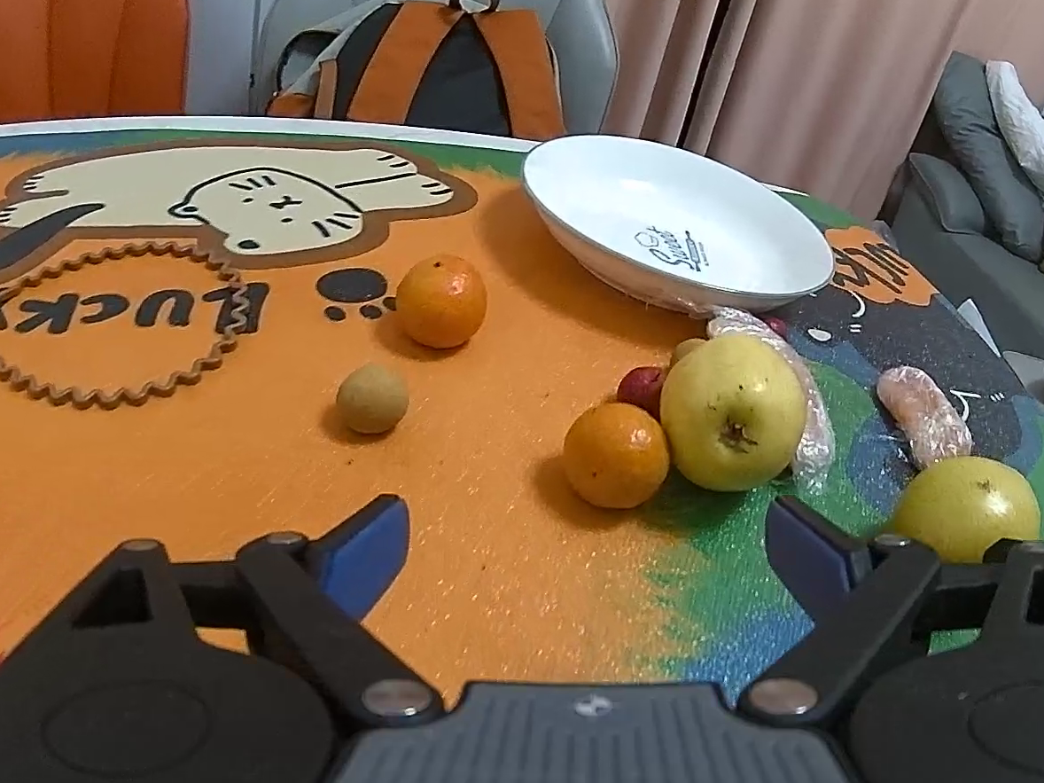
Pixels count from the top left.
To move the little tan round fruit at (372, 397) onto the spot of the yellow pear-like fruit at (733, 413) by the shortest path, which way does it go in the image, left or right?
Right

Sliding the camera sideways to centre the yellow pear-like fruit at (733, 413), which way should it move, right or left?
Right

